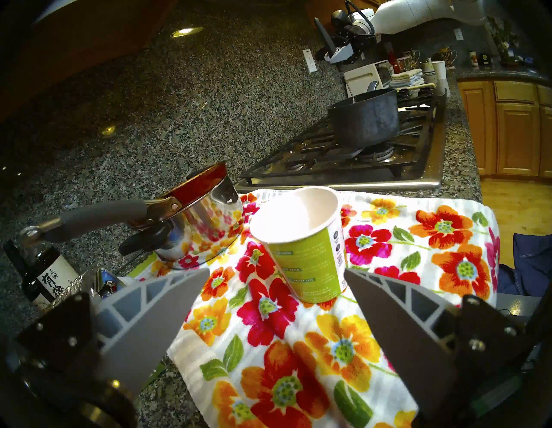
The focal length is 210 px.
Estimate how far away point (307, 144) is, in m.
0.673
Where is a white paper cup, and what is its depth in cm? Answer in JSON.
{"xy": [301, 239], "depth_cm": 15.7}
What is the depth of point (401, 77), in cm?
104.9
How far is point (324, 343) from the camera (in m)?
0.169
